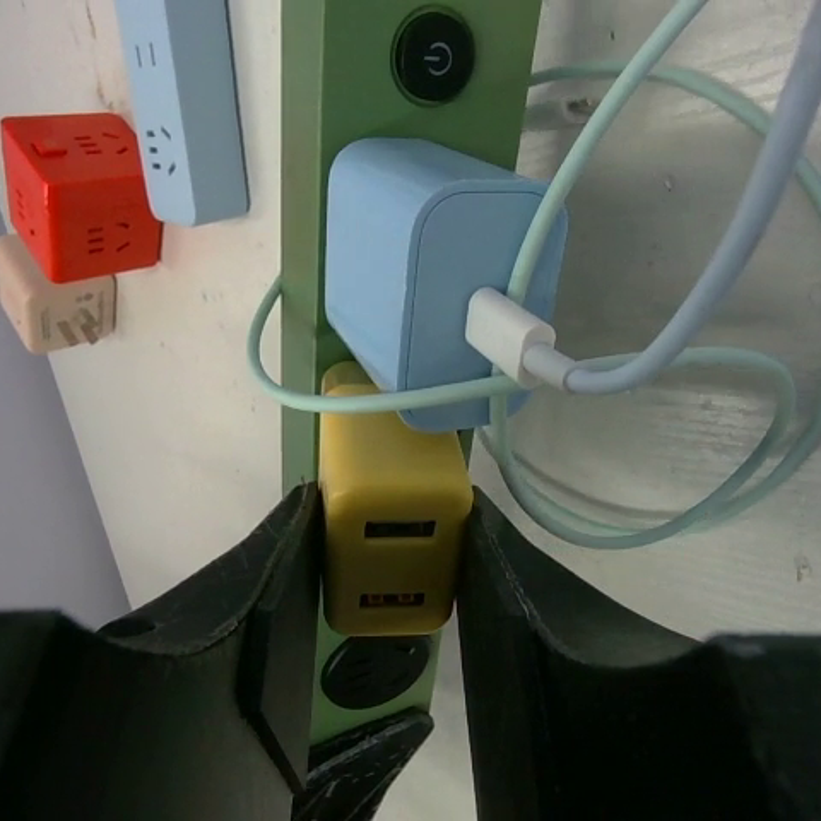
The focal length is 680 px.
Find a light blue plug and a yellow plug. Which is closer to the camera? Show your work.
Light blue plug: pixel (180, 59), depth ≈ 24.8 cm
Yellow plug: pixel (395, 483), depth ≈ 11.8 cm
Comparison: 11.8 < 24.8
Closer: yellow plug
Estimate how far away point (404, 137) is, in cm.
12.9
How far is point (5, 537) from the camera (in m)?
0.644
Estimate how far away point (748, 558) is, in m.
0.169
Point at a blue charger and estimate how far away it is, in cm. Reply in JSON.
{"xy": [426, 221], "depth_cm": 10.1}
